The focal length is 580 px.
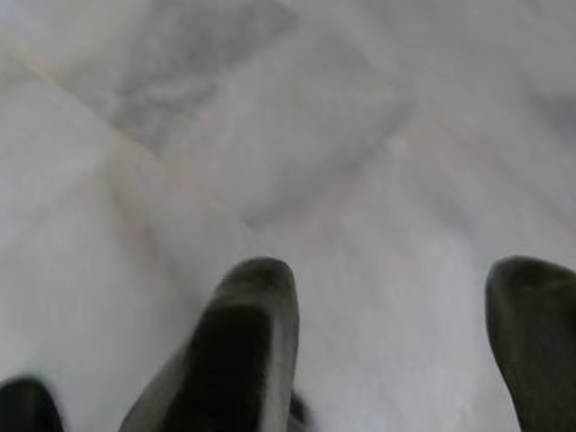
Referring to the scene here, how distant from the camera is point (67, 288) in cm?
68.9

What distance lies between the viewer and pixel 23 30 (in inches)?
30.77

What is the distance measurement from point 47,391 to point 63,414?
0.032 m

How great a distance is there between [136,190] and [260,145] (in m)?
0.159

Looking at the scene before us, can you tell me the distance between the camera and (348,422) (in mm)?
632

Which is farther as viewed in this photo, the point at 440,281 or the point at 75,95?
the point at 75,95

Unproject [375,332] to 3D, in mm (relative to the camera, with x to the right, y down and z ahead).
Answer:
(100, 133, 651)

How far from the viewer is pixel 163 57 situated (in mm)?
747

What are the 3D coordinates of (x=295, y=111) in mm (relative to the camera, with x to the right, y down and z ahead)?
(11, -127, 713)

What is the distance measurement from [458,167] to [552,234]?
132 millimetres

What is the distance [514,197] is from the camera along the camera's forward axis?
66.8 centimetres

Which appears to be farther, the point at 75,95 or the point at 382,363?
the point at 75,95

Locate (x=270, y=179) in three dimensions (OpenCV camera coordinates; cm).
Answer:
(-2.0, -4.3, 69.7)

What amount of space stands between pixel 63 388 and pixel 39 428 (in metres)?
0.054

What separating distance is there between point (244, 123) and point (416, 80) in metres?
0.219

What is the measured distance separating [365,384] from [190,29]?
48.8cm

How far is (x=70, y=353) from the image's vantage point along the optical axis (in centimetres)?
67.0

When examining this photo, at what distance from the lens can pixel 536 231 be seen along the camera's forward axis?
65.6 cm

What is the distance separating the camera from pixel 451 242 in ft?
2.170

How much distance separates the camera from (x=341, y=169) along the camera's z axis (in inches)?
27.19
